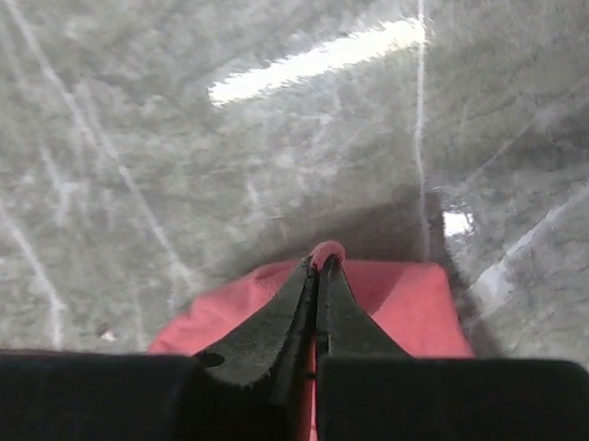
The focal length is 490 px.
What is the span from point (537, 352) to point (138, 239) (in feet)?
0.65

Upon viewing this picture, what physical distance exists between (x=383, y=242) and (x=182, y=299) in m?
0.12

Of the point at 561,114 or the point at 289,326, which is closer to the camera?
the point at 289,326

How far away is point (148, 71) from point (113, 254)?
0.11 metres

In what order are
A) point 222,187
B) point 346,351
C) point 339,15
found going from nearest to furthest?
point 346,351 → point 339,15 → point 222,187

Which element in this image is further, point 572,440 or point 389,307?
point 389,307

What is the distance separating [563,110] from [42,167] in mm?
252

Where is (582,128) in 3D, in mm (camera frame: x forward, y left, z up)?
(148, -93, 30)

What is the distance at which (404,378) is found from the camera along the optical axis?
32mm

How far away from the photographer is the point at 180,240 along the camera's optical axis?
9.78 inches

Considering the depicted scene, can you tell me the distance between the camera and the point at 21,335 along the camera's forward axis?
0.35m

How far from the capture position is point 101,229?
271mm

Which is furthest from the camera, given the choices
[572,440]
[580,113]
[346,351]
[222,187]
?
[222,187]

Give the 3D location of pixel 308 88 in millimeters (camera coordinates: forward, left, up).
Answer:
(185, -5, 50)

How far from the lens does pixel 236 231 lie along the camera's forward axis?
229 millimetres

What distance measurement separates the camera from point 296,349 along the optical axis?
84mm

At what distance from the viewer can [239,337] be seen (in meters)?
0.09

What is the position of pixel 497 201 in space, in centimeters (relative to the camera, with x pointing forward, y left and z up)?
(17.0, -7.3, 0.7)

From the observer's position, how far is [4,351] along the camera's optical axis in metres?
0.38

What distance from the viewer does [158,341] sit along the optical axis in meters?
0.28

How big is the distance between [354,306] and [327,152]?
0.329 feet

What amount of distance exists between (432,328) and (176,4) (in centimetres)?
16.2
